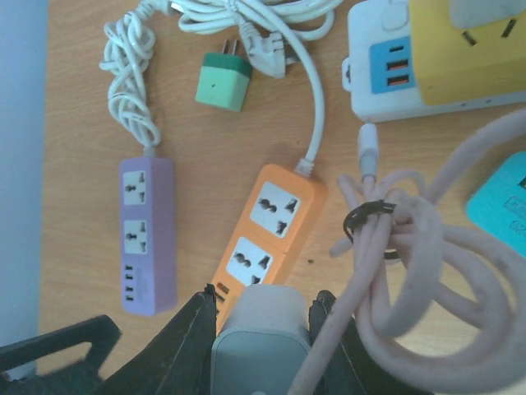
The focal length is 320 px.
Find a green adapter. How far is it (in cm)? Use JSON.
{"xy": [223, 82], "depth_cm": 27.9}
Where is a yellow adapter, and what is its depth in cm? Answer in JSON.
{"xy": [460, 49], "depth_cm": 13.8}
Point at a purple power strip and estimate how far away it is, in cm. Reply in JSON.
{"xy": [146, 234], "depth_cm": 31.8}
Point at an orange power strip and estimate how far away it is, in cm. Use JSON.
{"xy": [267, 234], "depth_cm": 25.0}
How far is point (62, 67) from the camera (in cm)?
45.2
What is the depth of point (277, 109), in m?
0.281
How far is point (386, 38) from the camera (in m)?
0.209
